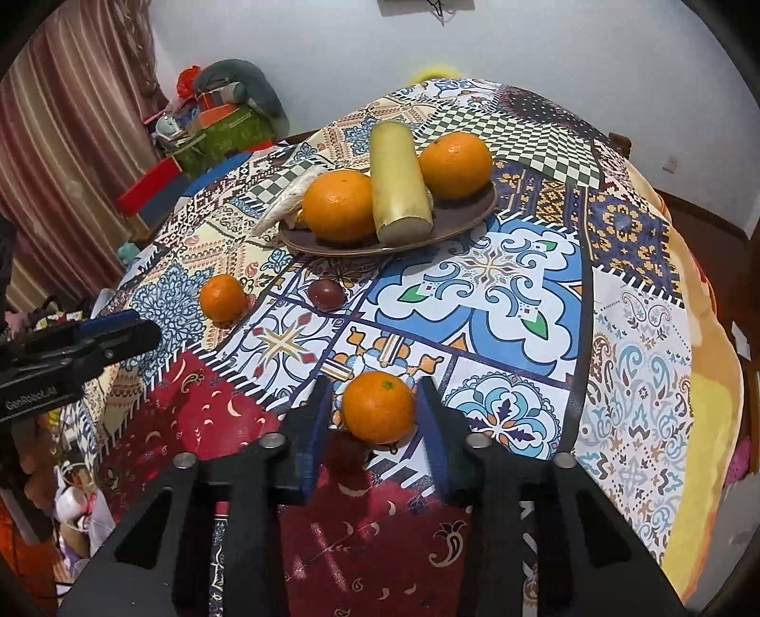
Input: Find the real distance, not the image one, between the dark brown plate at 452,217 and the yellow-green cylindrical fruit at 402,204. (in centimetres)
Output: 6.7 cm
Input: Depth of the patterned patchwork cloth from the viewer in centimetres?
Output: 14.0 cm
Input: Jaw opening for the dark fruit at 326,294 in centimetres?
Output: 2.2 cm
